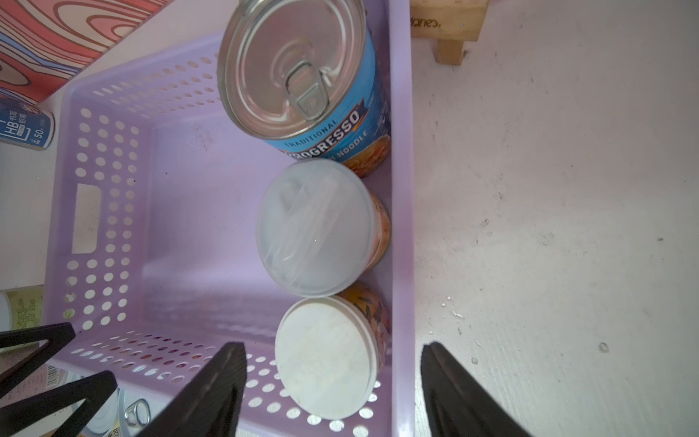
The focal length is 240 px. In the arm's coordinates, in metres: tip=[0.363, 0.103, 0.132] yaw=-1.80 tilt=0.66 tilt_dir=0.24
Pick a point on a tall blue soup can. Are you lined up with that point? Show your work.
Tall blue soup can: pixel (302, 75)
Spot straight below the gripper: (369, 319)
Offset right in the picture ≈ -0.023 m
Offset up in the picture ≈ 0.121 m
Picture right, in the arm's axes = (cos(yaw), sin(yaw)) = (cos(-1.80), sin(-1.80)) = (-0.227, -0.974)
Picture up, in the arm's axes = (-sin(yaw), cos(yaw)) = (0.974, -0.227)
Move = offset right × picture right + offset up × picture up = -0.023 × (-0.227, -0.974) + 0.121 × (0.974, -0.227) = (0.123, -0.005) m
New position = tip + move = (0.363, 0.103) + (0.123, -0.005) = (0.486, 0.098) m
Length of the move = √(0.123² + (-0.005)²) = 0.123 m
Lined up (within 0.02 m)? 0.123 ≥ 0.02, so no
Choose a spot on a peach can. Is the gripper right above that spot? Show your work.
Peach can: pixel (314, 227)
Spot straight below the gripper: (369, 319)
Offset right in the picture ≈ -0.027 m
Offset up in the picture ≈ 0.051 m
Picture right, in the arm's axes = (cos(yaw), sin(yaw)) = (cos(-1.80), sin(-1.80)) = (-0.227, -0.974)
Picture up, in the arm's axes = (-sin(yaw), cos(yaw)) = (0.974, -0.227)
Move = offset right × picture right + offset up × picture up = -0.027 × (-0.227, -0.974) + 0.051 × (0.974, -0.227) = (0.056, 0.015) m
New position = tip + move = (0.363, 0.103) + (0.056, 0.015) = (0.419, 0.118) m
Length of the move = √(0.056² + 0.015²) = 0.058 m
Lined up (within 0.02 m)? 0.058 ≥ 0.02, so no
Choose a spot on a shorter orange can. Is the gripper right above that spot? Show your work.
Shorter orange can: pixel (325, 355)
Spot straight below the gripper: (369, 319)
Offset right in the picture ≈ -0.025 m
Offset up in the picture ≈ -0.020 m
Picture right, in the arm's axes = (cos(yaw), sin(yaw)) = (cos(-1.80), sin(-1.80)) = (-0.227, -0.974)
Picture up, in the arm's axes = (-sin(yaw), cos(yaw)) = (0.974, -0.227)
Move = offset right × picture right + offset up × picture up = -0.025 × (-0.227, -0.974) + (-0.020) × (0.974, -0.227) = (-0.014, 0.029) m
New position = tip + move = (0.363, 0.103) + (-0.014, 0.029) = (0.349, 0.132) m
Length of the move = √((-0.014)² + 0.029²) = 0.032 m
Lined up (within 0.02 m)? 0.032 ≥ 0.02, so no
